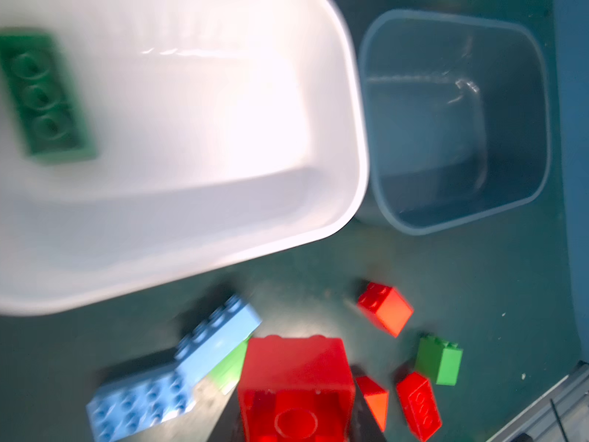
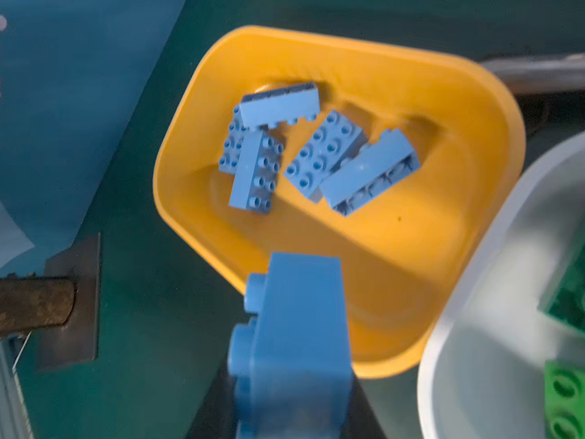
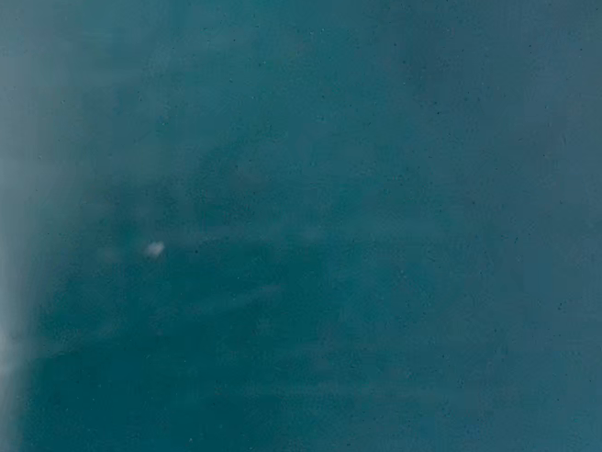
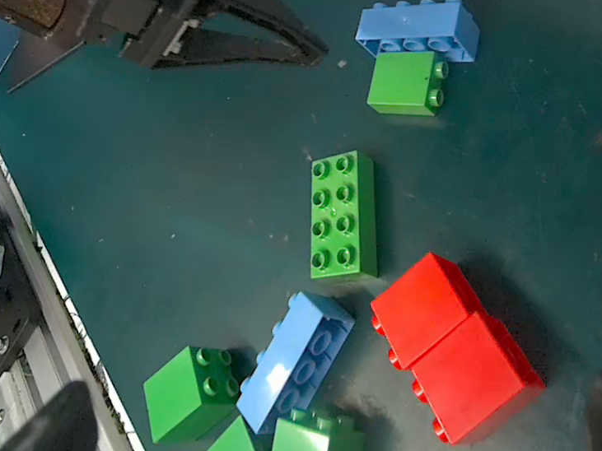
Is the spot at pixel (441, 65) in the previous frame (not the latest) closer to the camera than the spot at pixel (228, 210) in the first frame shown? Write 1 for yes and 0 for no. 1
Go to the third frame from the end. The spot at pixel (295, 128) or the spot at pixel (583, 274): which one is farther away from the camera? The spot at pixel (295, 128).
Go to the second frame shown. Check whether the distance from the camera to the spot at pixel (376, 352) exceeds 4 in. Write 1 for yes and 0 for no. 1
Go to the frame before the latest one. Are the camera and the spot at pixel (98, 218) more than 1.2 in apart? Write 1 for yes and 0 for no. 1
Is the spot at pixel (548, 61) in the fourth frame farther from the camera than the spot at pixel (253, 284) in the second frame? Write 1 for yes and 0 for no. 1
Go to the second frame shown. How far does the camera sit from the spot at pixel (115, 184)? About 15.7 in.
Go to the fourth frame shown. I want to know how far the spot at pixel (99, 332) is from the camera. About 17.5 in.
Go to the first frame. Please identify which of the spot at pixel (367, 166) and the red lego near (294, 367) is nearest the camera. The red lego near (294, 367).
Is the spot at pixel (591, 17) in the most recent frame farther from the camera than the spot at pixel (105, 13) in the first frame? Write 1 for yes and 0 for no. 1
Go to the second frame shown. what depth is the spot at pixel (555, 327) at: About 6.7 in.
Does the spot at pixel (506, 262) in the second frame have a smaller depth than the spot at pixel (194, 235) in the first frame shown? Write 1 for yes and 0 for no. 1
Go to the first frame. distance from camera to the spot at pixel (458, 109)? About 12.4 in.
